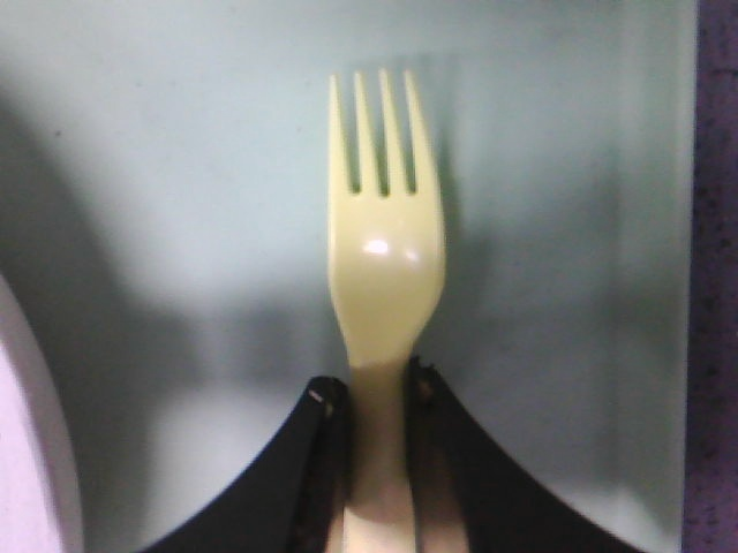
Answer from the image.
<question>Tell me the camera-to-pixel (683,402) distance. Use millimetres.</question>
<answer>around 126 millimetres</answer>
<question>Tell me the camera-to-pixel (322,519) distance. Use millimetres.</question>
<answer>around 79 millimetres</answer>
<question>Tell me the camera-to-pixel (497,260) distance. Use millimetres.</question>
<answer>around 122 millimetres</answer>
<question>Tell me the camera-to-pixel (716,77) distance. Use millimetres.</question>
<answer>around 115 millimetres</answer>
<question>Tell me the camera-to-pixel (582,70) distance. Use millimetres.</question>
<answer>around 115 millimetres</answer>
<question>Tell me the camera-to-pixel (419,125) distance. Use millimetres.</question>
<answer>around 113 millimetres</answer>
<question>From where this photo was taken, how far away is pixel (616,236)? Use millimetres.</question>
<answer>around 119 millimetres</answer>
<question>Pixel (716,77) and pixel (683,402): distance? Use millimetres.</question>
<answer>around 69 millimetres</answer>
